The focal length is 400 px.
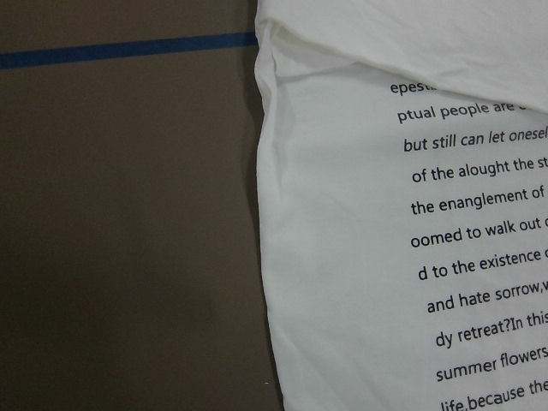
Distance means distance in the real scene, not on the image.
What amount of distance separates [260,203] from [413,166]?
4.50 inches

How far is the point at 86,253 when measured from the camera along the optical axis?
23.7 cm

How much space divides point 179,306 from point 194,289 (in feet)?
0.04

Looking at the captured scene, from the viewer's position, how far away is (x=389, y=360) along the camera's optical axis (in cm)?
26.1

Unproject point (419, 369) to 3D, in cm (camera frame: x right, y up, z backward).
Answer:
(9.7, -10.7, -26.4)

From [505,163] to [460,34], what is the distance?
0.10m

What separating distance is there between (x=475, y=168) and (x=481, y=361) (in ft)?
0.45

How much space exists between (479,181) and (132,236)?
0.24 m

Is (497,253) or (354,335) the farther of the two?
(497,253)

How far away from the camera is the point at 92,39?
0.25 meters

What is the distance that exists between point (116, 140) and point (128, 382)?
145mm

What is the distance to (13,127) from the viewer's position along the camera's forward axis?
23.9 cm

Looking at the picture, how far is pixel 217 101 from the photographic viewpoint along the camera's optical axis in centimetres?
26.4

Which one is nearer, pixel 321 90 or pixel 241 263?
pixel 241 263

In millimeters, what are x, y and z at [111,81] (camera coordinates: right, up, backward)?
(-103, 80, -253)

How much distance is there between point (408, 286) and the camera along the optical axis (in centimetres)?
27.0

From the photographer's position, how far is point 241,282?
9.88 inches

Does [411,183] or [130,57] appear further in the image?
[411,183]

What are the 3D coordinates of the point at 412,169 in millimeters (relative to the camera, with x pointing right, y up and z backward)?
(98, 27, -283)

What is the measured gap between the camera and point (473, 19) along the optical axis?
306 mm

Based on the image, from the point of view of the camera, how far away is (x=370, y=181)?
0.902 feet
